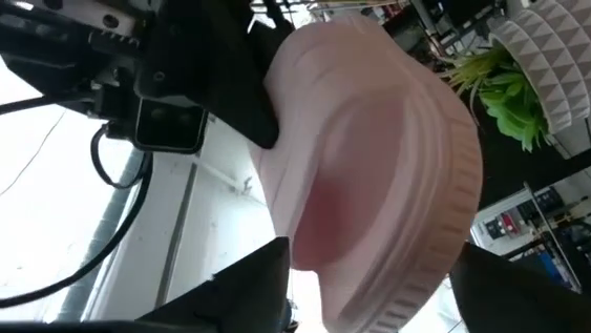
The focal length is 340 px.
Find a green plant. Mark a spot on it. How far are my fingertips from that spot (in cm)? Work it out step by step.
Where the fingertips would meet: at (370, 252), depth ≈ 11.0 cm
Green plant: at (486, 73), depth ≈ 36.5 cm
Ahead = object depth − fingertip depth = 36.5 − 11.0 = 25.5 cm
Right of the fingertips ≈ 14.9 cm
Down from the fingertips ≈ -14.8 cm
Straight-line distance = √(ahead² + right² + down²) = √(25.5² + 14.9² + (-14.8)²) = 33.0 cm
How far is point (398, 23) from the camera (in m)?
0.894
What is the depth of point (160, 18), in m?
0.147
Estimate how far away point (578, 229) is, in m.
2.581
